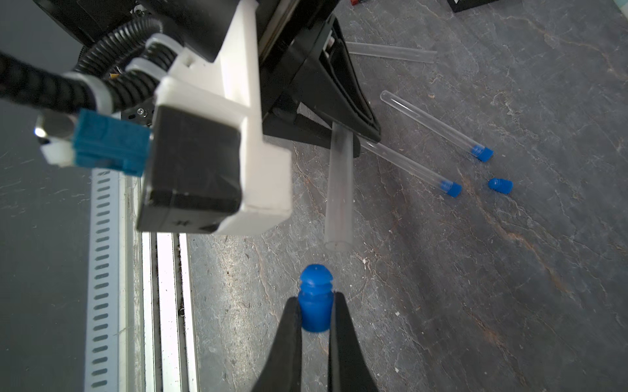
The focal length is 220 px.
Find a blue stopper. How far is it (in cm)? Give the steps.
Pixel: (315, 298)
Edges: (298, 298), (333, 298)
Size in the image = 333 - 298 = 35 px
Actual size ≈ 1.5 cm
Distance = focal length × actual size / size in the image = 220 × 1.5 / 35 = 9.4 cm
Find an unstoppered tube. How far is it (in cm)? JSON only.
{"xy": [391, 52], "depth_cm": 34.6}
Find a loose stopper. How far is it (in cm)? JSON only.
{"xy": [500, 185], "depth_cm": 27.8}
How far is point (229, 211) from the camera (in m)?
0.06
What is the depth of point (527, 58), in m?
0.33
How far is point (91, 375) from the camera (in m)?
0.25
